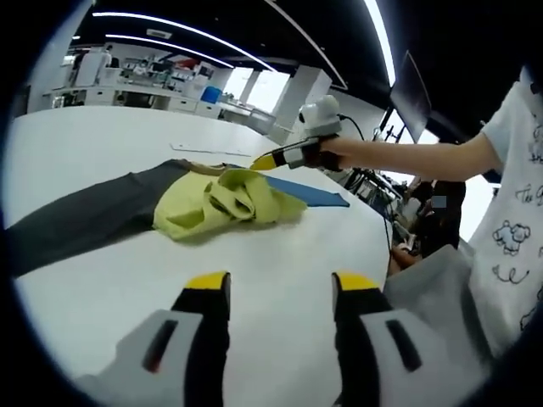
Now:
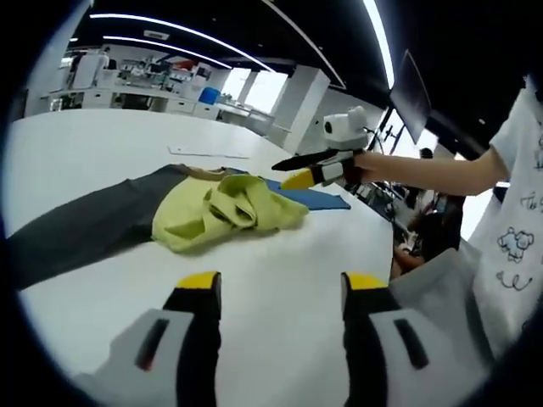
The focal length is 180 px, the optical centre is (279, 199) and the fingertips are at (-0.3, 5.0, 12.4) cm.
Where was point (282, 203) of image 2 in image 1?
[280, 198]
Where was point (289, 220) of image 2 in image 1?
[288, 214]
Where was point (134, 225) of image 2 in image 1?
[136, 214]
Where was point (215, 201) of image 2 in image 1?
[214, 193]
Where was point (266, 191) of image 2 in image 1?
[265, 186]
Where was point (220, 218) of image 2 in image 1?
[219, 209]
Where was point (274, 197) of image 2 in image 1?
[273, 192]
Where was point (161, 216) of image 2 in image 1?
[163, 207]
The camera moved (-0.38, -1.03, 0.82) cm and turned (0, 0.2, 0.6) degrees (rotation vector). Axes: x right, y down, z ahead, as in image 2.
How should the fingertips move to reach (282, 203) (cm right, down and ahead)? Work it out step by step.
In image 1: (280, 198)
Lens distortion: small
With the camera's turn undone = (280, 198) rotated by (0, -0.2, -0.6) degrees = (279, 198)
Parallax in y = 198 - 203 = -5 px, too small to triangulate
Depth by eye ≈ 34.6 cm
Right of the camera ≈ 0.5 cm
Down from the camera ≈ 0.9 cm
From the fingertips = (right, down, depth) - fingertips = (0.5, 0.9, 34.6) - (-0.3, 5.0, 12.4) = (0.8, -4.1, 22.2) cm
Between the fingers? no
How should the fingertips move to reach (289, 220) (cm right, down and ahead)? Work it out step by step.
In image 1: (288, 214)
Lens distortion: small
With the camera's turn undone = (288, 214) rotated by (0, -0.2, -0.6) degrees = (288, 214)
Parallax in y = 214 - 220 = -6 px, too small to triangulate
Depth by eye ≈ 34.3 cm
Right of the camera = (x - centre x) · depth / focal length = (289 - 279) · 34.3 / 180 = 1.9 cm
Down from the camera = (y - centre y) · depth / focal length = (220 - 199) · 34.3 / 180 = 4.0 cm
From the fingertips = (right, down, depth) - fingertips = (1.9, 4.0, 34.3) - (-0.3, 5.0, 12.4) = (2.2, -1.0, 21.9) cm
Between the fingers? no
